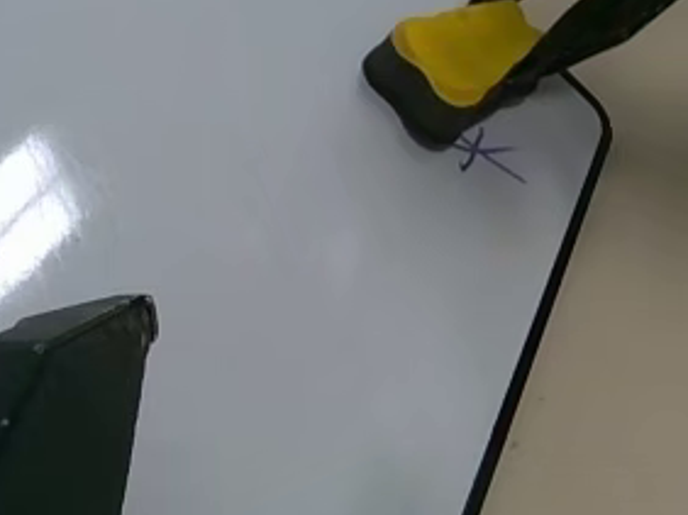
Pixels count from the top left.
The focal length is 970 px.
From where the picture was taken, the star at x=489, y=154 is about 30.8 centimetres away.
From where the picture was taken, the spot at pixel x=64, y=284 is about 20.5 centimetres away.
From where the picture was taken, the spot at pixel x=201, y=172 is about 23.9 centimetres away.
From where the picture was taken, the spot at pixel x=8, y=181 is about 20.8 centimetres away.
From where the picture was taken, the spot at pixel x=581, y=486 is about 25.1 centimetres away.
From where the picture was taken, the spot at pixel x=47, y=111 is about 22.1 centimetres away.
